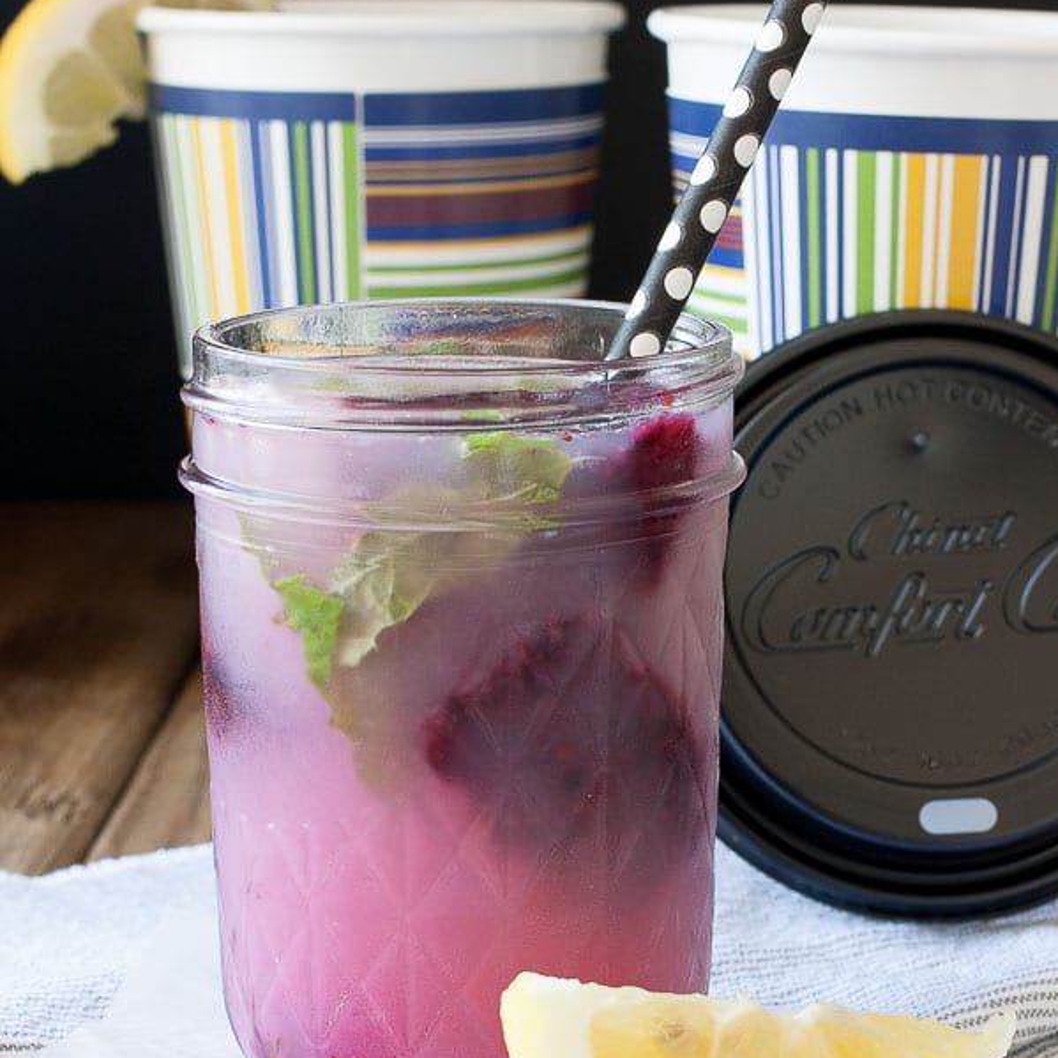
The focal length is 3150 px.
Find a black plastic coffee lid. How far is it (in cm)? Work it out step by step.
Position in the image: (963, 613)
Opposite edges: (958, 912), (970, 315)
Apparent size = √((970 − 958)² + (912 − 315)²) = 597 px
Real size ≈ 9.2 cm
Distance = focal length × real size / apparent size = 3150 × 9.2 / 597 = 48.5 cm
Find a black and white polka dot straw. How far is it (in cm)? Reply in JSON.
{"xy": [723, 161], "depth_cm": 41.5}
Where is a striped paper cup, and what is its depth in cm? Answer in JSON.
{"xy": [947, 168], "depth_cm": 51.1}
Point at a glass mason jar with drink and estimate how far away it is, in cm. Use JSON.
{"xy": [451, 680], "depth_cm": 39.0}
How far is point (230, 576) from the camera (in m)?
0.404
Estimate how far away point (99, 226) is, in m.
0.699
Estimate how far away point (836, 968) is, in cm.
45.7
